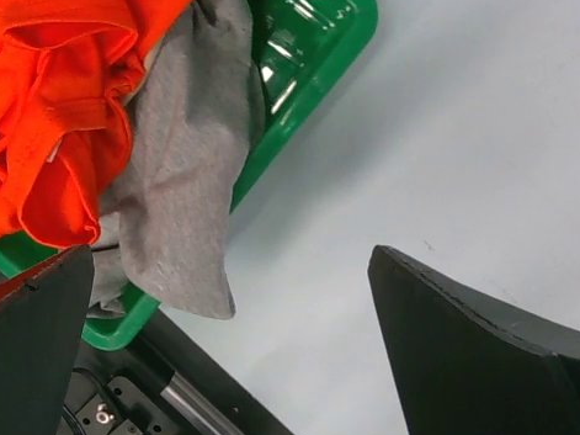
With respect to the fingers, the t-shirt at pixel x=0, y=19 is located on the left.
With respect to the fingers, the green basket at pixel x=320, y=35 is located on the right.
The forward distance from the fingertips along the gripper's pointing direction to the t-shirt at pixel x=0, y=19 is 9 cm.
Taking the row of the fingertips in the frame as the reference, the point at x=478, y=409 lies below it.
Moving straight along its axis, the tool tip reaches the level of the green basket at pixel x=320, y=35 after 17 cm.
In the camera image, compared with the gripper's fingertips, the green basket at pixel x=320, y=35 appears higher.
